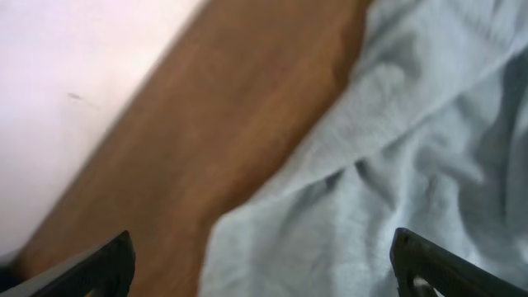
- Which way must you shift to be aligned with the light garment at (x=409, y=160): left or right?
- right
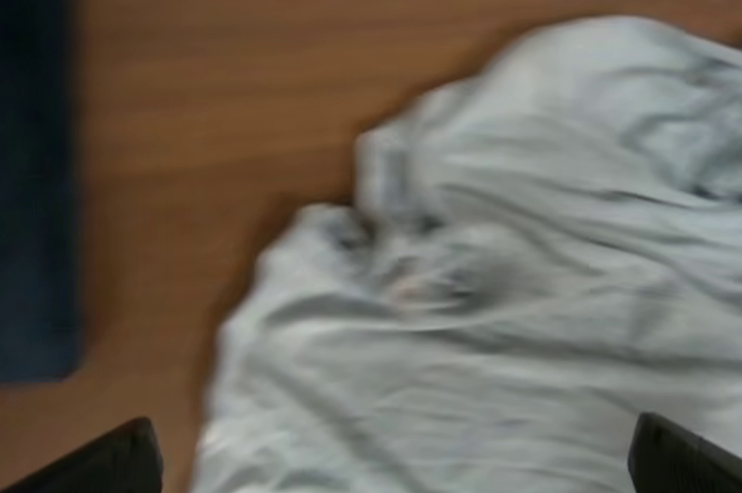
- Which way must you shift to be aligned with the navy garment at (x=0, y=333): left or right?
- left
